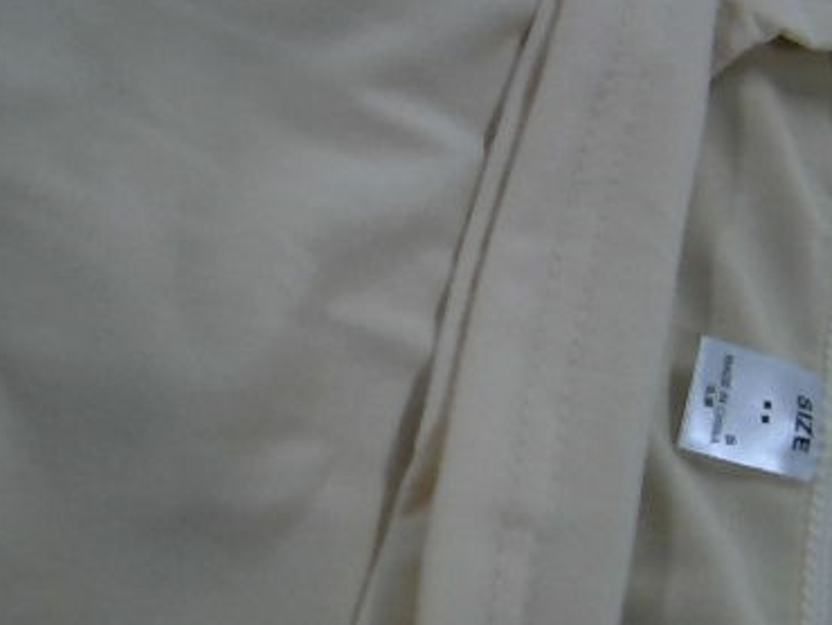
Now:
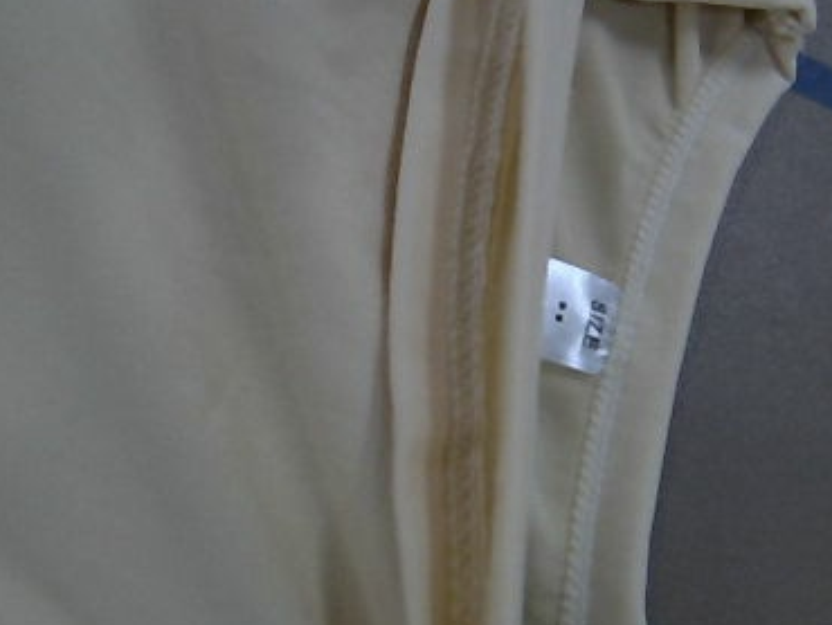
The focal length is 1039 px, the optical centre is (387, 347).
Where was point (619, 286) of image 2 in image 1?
[821, 377]
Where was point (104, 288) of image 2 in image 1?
[277, 424]
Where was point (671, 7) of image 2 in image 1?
out of view
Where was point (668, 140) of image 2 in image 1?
out of view
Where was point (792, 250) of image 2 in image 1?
out of view
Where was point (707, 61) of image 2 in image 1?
out of view
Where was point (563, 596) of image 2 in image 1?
out of view
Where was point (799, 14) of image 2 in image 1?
out of view
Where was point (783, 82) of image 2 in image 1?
out of view
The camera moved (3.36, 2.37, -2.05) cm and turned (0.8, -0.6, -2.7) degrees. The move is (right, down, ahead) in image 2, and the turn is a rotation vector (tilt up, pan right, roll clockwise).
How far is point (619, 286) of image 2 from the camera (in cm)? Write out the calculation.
Same point in image 1: (821, 377)
Lens distortion: small
With the camera's turn undone = (821, 377) rotated by (-0.8, 0.6, 2.7) degrees = (832, 412)
Parallax in x = 832 − 619 = 213 px
Pixels from centre = 832 − 387 = 445 px
Depth = (focal length × move right − pixels from centre × move ahead) / parallax = (1039 × 3.36 − 445 × (-2.05)) / 213 = (3491.04 − (-912.25)) / 213 = 4403.29 / 213 = 20.7 cm
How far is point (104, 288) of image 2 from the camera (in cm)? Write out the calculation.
Same point in image 1: (277, 424)
Lens distortion: small
With the camera's turn undone = (277, 424) rotated by (-0.8, 0.6, 2.7) degrees = (284, 433)
Parallax in x = 284 − 104 = 180 px
Pixels from centre = 284 − 387 = -103 px
Depth = (focal length × move right − pixels from centre × move ahead) / parallax = (1039 × 3.36 − (-103) × (-2.05)) / 180 = (3491.04 − 211.15) / 180 = 3279.89 / 180 = 18.2 cm
